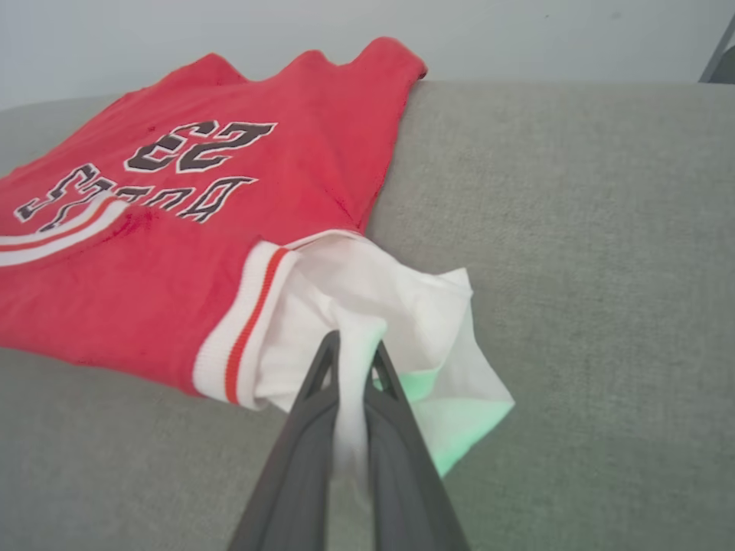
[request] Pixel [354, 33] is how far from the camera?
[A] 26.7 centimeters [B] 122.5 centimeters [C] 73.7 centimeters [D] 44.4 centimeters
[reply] [D] 44.4 centimeters
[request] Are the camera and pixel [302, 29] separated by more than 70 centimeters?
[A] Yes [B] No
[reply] [B] No
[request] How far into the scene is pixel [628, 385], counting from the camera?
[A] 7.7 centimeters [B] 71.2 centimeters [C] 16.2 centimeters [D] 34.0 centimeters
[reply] [C] 16.2 centimeters
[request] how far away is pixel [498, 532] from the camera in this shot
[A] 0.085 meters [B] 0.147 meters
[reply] [B] 0.147 meters
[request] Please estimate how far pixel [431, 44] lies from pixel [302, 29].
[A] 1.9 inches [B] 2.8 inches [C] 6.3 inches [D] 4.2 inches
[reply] [C] 6.3 inches
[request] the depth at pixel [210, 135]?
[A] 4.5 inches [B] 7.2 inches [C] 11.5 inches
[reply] [C] 11.5 inches
